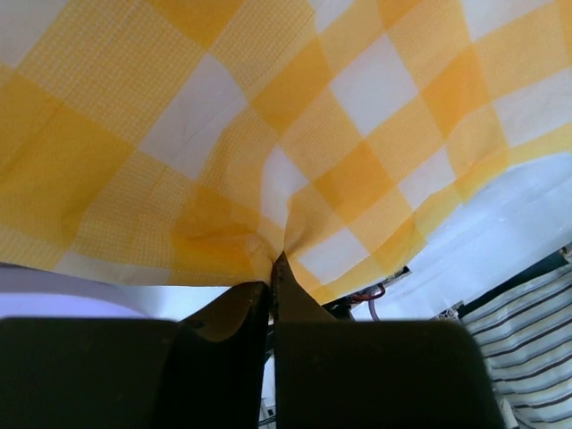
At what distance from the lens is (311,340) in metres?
0.033

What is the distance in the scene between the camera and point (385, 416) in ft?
0.094

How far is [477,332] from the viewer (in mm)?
901

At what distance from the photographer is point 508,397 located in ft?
2.904

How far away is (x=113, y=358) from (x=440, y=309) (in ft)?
2.414

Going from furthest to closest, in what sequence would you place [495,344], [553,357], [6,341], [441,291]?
[495,344] > [553,357] > [441,291] > [6,341]

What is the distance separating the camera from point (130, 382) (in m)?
0.030

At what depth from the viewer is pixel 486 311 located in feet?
2.903

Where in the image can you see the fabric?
[269, 161]

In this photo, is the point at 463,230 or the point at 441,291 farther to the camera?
the point at 441,291

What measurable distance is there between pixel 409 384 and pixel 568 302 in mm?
1049

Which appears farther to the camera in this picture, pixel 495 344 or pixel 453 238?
pixel 495 344

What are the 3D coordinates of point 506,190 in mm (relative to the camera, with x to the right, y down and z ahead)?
(212, -26, 335)

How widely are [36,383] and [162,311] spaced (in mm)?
238

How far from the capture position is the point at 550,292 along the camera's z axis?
0.840 meters

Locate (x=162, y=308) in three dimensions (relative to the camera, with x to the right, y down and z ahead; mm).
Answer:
(-88, 65, 249)

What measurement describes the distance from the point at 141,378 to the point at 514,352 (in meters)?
1.026

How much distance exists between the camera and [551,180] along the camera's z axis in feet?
1.199
